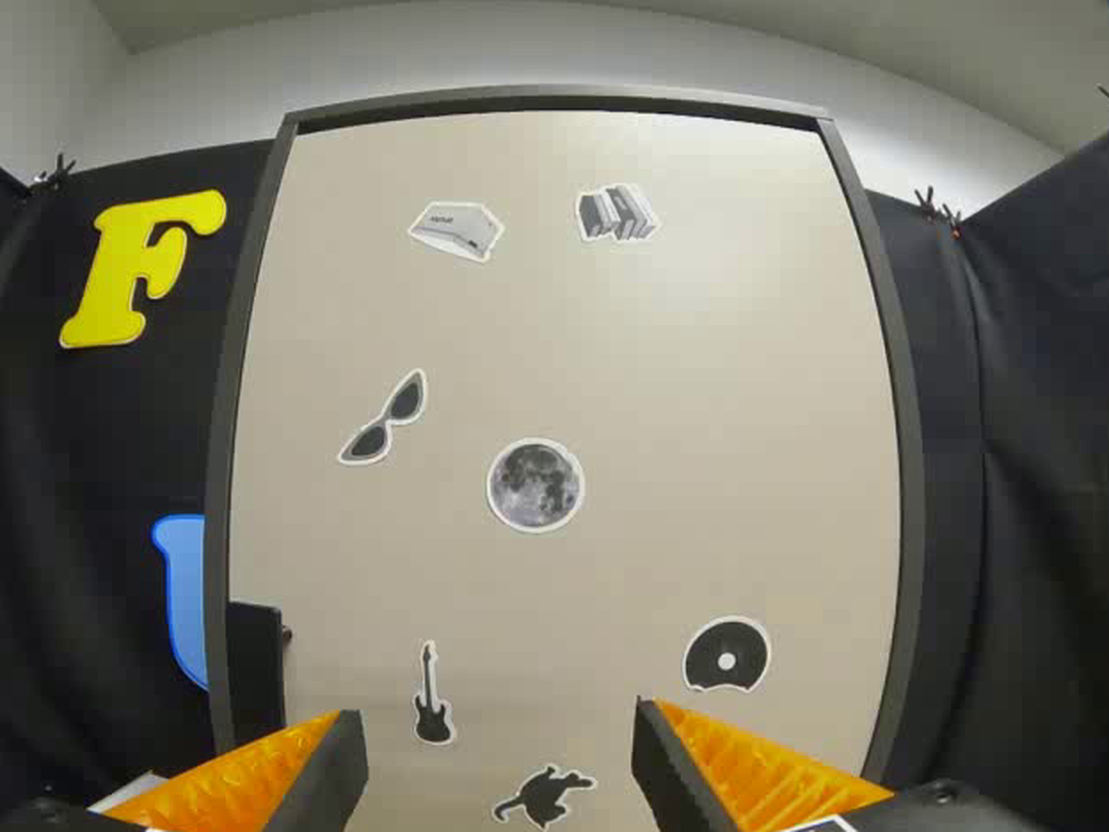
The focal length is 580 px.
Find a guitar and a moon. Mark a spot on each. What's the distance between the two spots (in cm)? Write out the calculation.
Guitar: at (427, 704), depth ~ 25.3 cm
Moon: at (535, 486), depth ~ 26.3 cm
Difference across the image ~ 13.0 cm
Depth difference = 26.3 - 25.3 = 1.0 cm
Distance = sqrt(difference across the image**2 + depth difference**2) = sqrt(13.0**2 + 1.0**2) = 13.0 cm
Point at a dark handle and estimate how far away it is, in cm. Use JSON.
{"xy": [256, 671], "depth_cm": 26.1}
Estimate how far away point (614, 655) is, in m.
0.25
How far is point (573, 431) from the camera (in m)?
0.27
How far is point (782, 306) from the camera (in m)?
0.26
